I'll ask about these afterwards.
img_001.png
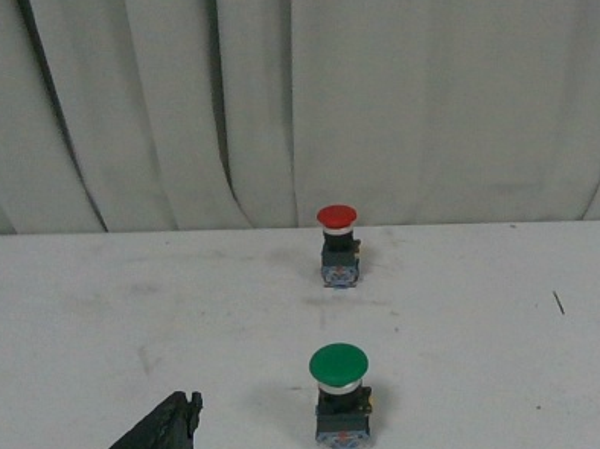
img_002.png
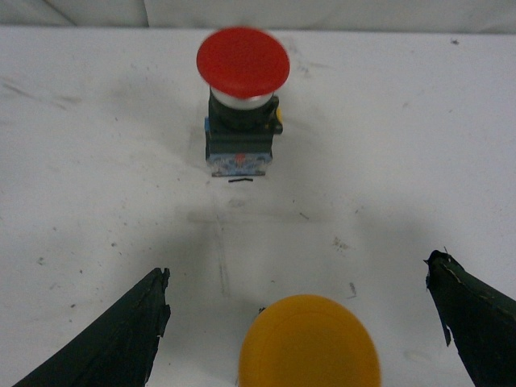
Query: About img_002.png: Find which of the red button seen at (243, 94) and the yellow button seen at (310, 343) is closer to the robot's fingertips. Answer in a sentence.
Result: Between the red button seen at (243, 94) and the yellow button seen at (310, 343), the closer to the fingers is the yellow button.
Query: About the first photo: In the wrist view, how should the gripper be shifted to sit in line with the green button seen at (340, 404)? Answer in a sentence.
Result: Lining up the fingers on the green button seen at (340, 404) means moving them 1.1 inches left and 8.3 inches down.
